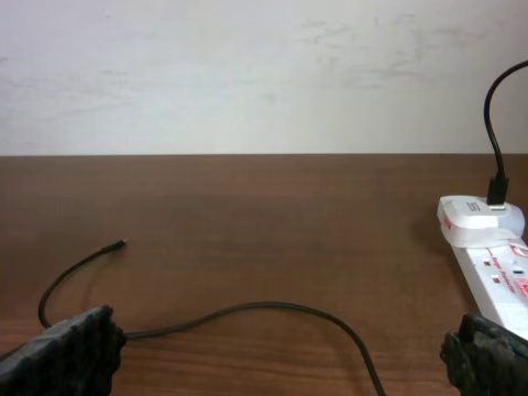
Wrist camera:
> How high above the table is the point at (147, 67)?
15.5 cm
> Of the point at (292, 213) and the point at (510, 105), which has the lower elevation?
the point at (292, 213)
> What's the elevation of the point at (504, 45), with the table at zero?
17.1 cm
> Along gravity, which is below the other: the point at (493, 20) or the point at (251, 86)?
the point at (251, 86)
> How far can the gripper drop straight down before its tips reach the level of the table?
16.9 cm
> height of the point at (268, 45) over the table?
18.0 cm
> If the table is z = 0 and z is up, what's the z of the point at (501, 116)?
6.3 cm
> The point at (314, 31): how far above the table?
19.7 cm
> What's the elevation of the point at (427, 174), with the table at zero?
0.0 cm
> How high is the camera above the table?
24.6 cm
